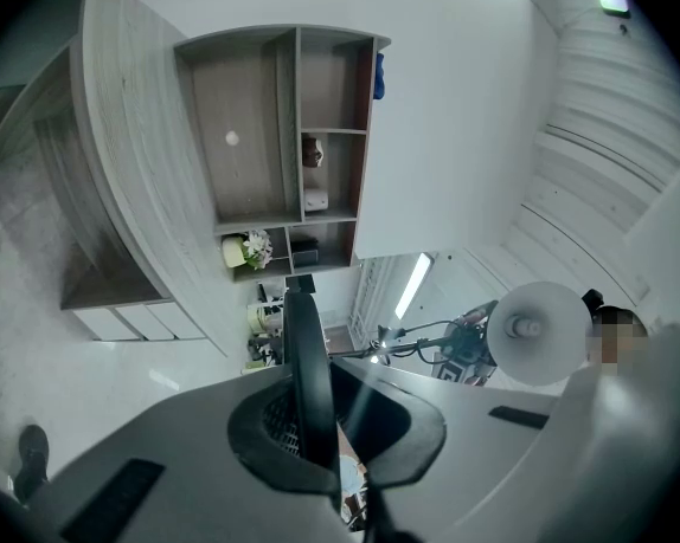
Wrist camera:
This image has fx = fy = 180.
Q1. quick q: the spot at pixel (175,254) under 10 centimeters from the cam?
[a] No [b] Yes
A1. a

Q2. Which object has the greater depth, the spot at pixel (334,109) or the spot at pixel (342,279)?
[a] the spot at pixel (334,109) [b] the spot at pixel (342,279)
A2. b

Q3. So how far is the spot at pixel (489,218) from the spot at pixel (408,140)?
[a] 94 centimeters [b] 49 centimeters [c] 25 centimeters
A3. a

Q4. Which is further into the scene, the spot at pixel (408,140) or the spot at pixel (489,218)?
[a] the spot at pixel (489,218) [b] the spot at pixel (408,140)
A4. a

